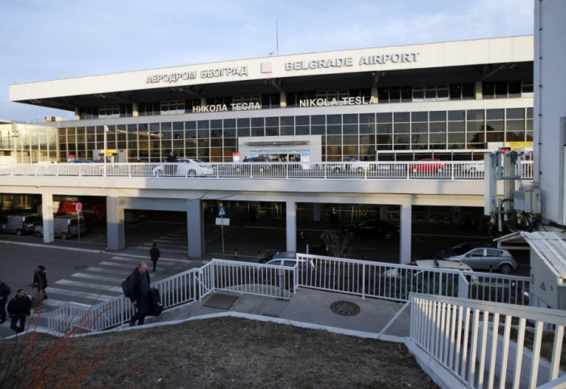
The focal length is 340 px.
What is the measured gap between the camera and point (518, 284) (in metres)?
7.73

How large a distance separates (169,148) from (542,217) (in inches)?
1096

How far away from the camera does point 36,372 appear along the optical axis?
3.06 metres

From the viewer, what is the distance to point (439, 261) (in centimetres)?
1248

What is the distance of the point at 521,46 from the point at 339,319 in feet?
76.4

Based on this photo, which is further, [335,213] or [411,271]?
[335,213]

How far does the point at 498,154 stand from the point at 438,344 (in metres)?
5.44

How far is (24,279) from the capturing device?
1520 centimetres

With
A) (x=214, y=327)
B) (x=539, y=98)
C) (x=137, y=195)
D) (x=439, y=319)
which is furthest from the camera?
(x=137, y=195)

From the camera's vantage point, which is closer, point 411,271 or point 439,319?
point 439,319

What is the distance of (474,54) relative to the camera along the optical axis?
22.5 m

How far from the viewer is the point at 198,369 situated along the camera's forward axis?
4820 mm

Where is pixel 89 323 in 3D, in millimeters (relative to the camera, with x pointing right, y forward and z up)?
(-5202, 9242, -3475)

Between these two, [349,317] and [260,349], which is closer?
[260,349]

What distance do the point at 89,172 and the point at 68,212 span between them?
10.4 metres

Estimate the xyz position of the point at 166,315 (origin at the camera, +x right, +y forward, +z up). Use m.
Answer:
(-2.92, 8.59, -3.01)

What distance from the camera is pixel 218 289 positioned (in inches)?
374

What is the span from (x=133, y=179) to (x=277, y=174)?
8.28 meters

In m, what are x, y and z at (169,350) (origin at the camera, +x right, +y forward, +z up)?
(-1.85, 5.59, -2.54)

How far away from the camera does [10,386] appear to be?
9.48 ft

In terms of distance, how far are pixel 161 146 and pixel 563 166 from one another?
28804 millimetres

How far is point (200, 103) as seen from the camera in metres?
30.6

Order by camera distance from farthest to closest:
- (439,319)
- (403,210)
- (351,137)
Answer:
1. (351,137)
2. (403,210)
3. (439,319)
